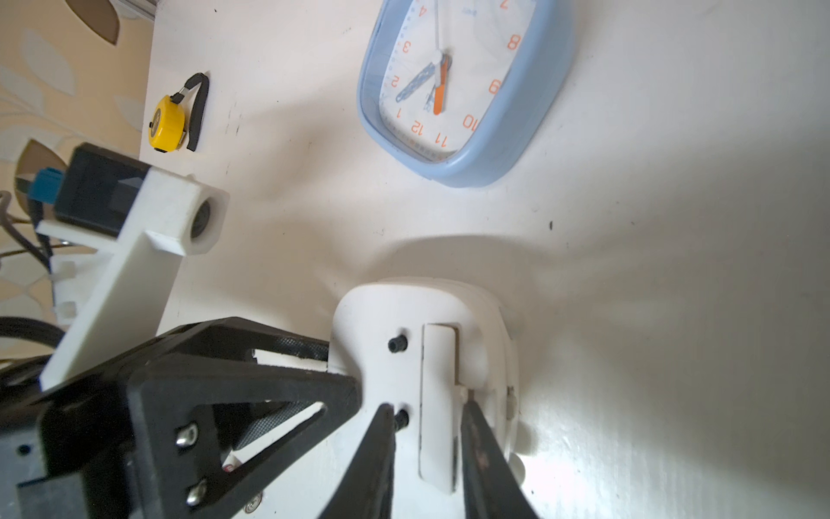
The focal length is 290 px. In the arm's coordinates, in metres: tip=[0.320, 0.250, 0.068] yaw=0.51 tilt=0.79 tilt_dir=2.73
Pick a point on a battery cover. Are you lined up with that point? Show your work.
Battery cover: at (438, 382)
Where the gripper would land if lowered vertically: (452, 401)
Offset right in the image ≈ -0.006 m
Offset up in the image ≈ 0.006 m
Image right, in the arm's axes = (cos(yaw), sin(yaw)) = (cos(0.51), sin(0.51)) = (0.873, 0.488)
Image up, in the arm's axes = (-sin(yaw), cos(yaw)) = (-0.488, 0.873)
Move = offset right × image right + offset up × image up = -0.006 × (0.873, 0.488) + 0.006 × (-0.488, 0.873) = (-0.008, 0.002) m
Target = tip + move = (0.320, 0.250) + (-0.008, 0.002) = (0.312, 0.252) m
Distance to move = √((-0.008)² + 0.002²) = 0.008 m
Lined up (within 0.02 m)? 0.008 < 0.02, so yes
